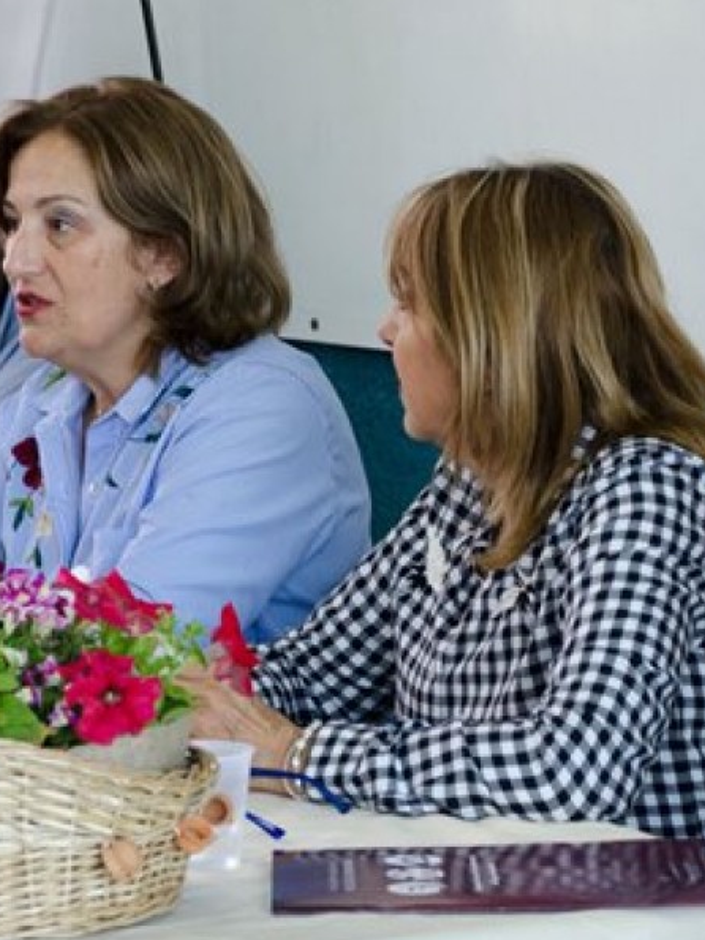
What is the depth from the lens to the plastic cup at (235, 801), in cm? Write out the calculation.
Edges: (224, 740), (219, 870)
Physical size across the view ≈ 9.0 cm
Apparent size = √((224 − 219)² + (870 − 740)²) = 130 px
Focal length ≈ 2840 px
Depth = focal length × physical size ÷ apparent size = 2840 × 9.0 ÷ 130 = 196.6 cm
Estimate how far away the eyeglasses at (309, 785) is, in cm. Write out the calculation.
Edges: (251, 767), (354, 806)
Physical size across the view ≈ 8.3 cm
Apparent size = √((354 − 251)² + (806 − 767)²) = 110 px
Depth = focal length × physical size ÷ apparent size = 2840 × 8.3 ÷ 110 = 214.3 cm
